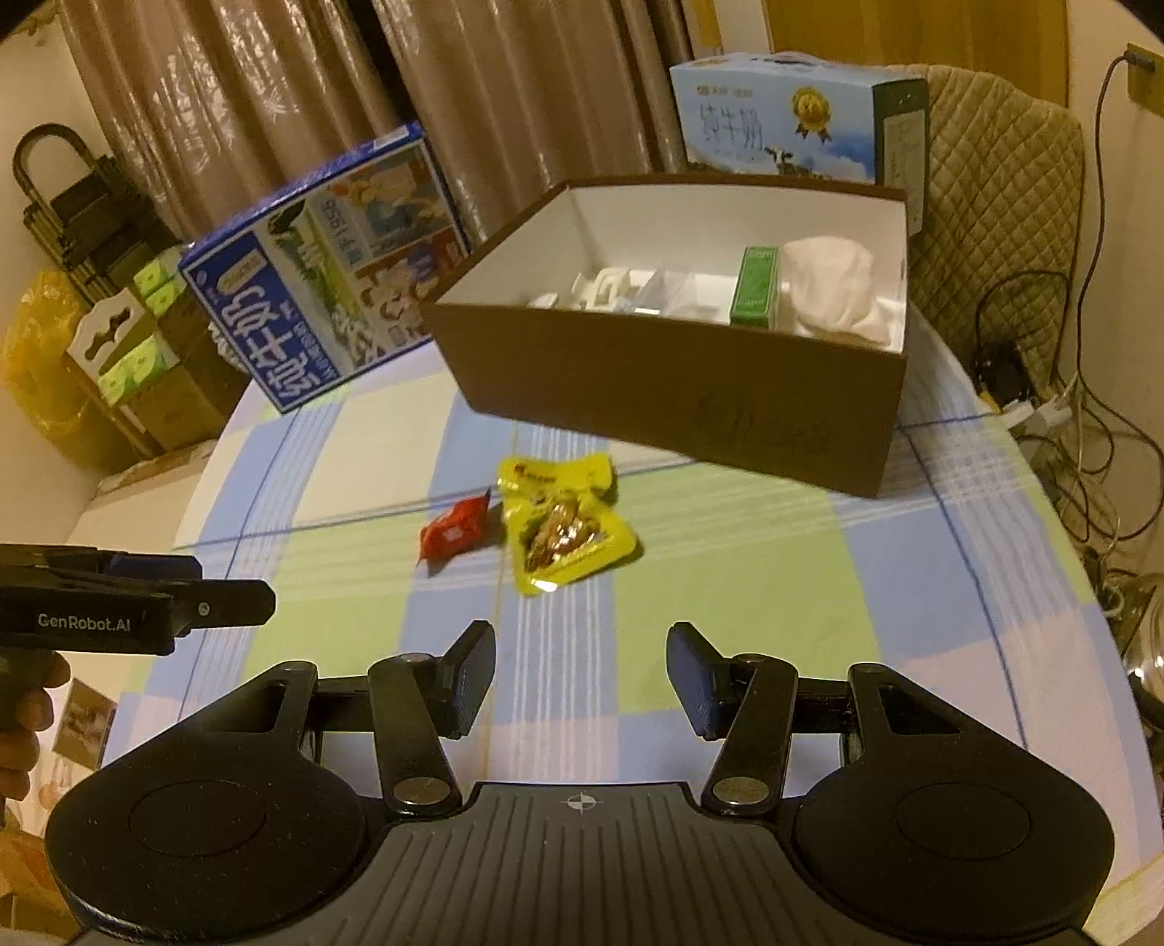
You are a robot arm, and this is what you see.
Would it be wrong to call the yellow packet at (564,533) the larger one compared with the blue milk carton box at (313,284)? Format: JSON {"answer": "yes"}
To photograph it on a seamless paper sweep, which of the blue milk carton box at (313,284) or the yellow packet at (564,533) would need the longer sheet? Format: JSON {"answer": "the blue milk carton box"}
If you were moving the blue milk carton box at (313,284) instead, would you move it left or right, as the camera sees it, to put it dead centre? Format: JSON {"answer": "right"}
